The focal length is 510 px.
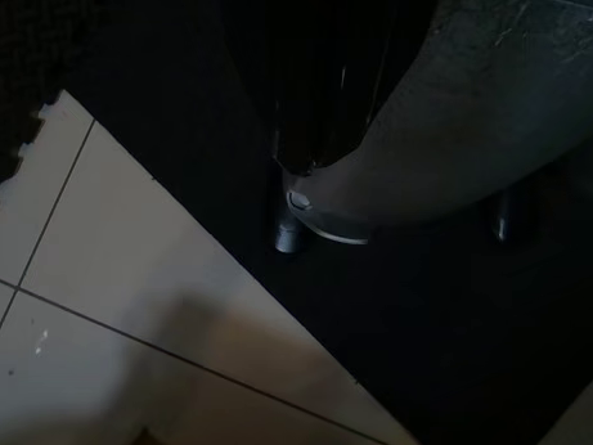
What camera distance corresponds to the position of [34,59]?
21.35 inches

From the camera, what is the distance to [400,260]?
0.608 metres

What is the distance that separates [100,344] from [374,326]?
1.048ft

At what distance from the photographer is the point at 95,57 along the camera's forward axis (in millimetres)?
592

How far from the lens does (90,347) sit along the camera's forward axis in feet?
1.864

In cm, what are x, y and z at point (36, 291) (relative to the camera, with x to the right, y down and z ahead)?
(-30.1, 8.0, 56.7)

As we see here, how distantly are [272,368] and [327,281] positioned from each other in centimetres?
12.0

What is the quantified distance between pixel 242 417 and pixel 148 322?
154 millimetres

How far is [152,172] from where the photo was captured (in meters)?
0.591

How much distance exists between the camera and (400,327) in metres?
0.602

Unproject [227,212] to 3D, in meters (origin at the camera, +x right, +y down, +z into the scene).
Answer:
(-0.082, -0.012, 0.597)

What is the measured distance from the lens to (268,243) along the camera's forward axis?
59.9cm

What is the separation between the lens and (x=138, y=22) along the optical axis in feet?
1.972

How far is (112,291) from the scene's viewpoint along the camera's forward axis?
0.577 m

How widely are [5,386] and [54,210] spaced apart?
20.9 cm

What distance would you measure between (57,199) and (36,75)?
14.1 cm

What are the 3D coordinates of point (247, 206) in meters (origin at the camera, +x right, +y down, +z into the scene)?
(-0.058, -0.019, 0.600)

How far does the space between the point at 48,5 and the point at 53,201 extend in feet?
0.705
